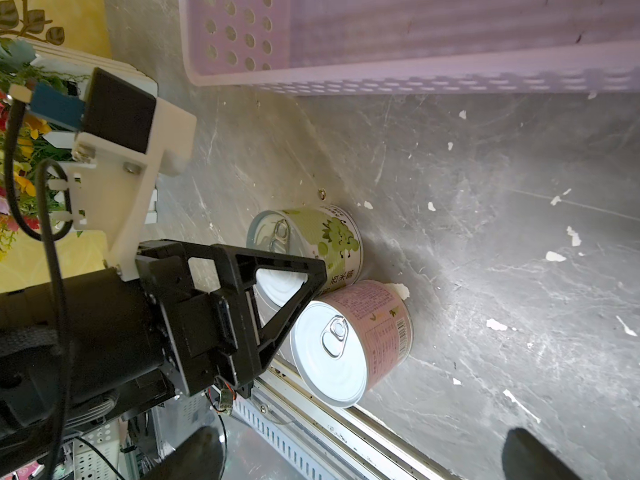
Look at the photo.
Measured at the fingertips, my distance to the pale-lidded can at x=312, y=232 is 0.15m.
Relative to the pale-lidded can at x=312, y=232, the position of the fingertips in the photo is lower.
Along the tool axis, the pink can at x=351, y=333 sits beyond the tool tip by 0.10m.
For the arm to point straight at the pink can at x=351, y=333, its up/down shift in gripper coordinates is 0.04m down.
